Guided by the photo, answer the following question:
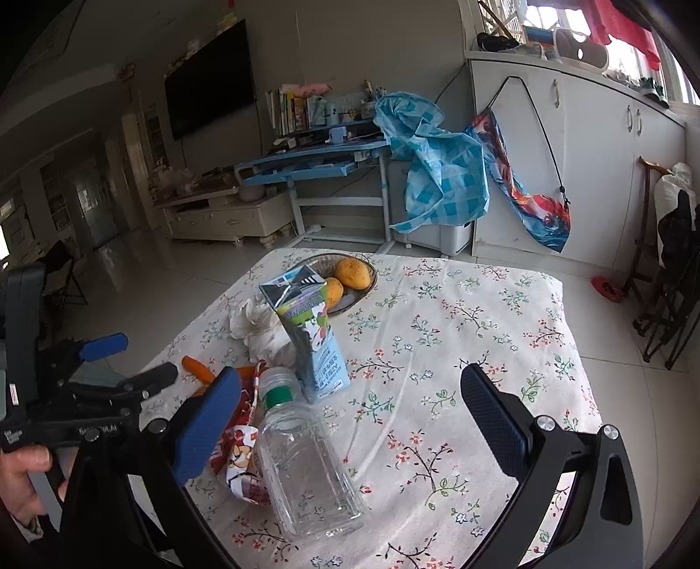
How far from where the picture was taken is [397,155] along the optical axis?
1052 millimetres

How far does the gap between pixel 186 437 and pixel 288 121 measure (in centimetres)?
162.0

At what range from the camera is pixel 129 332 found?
1.17 m

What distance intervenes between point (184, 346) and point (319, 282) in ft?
0.89

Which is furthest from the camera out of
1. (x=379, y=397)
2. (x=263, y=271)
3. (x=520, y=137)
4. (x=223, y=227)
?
(x=223, y=227)

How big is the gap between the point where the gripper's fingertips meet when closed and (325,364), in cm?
10.9

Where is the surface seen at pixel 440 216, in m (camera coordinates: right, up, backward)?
(0.381, 0.327, -1.060)

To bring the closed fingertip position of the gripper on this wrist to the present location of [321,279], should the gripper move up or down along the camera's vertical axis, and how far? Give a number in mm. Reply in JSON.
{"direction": "up", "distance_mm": 48}

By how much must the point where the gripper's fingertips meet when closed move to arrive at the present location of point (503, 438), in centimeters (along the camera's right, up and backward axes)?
(4.9, -1.1, 6.1)

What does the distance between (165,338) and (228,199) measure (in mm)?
1008

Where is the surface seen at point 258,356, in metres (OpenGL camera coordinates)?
(-0.108, -0.074, -0.300)

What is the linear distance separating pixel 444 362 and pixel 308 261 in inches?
10.99

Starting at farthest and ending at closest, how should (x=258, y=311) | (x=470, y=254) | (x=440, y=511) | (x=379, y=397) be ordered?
(x=470, y=254) > (x=258, y=311) > (x=379, y=397) > (x=440, y=511)

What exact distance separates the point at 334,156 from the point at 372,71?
0.61 metres

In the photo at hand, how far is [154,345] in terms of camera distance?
3.440 ft

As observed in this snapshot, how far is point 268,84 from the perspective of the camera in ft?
4.32

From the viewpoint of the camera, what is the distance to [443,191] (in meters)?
0.99

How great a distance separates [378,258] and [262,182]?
96.3 cm

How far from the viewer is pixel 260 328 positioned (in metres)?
0.32

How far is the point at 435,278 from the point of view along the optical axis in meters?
0.39

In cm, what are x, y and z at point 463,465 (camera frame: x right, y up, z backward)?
(9.2, -13.9, -17.2)

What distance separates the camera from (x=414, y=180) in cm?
99.7

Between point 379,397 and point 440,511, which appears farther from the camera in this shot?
point 379,397

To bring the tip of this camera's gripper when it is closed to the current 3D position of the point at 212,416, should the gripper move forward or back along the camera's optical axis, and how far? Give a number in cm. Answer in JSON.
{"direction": "back", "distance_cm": 4.7}

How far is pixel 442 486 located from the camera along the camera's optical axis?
162 mm

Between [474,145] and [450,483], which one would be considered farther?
[474,145]

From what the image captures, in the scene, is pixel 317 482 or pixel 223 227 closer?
pixel 317 482
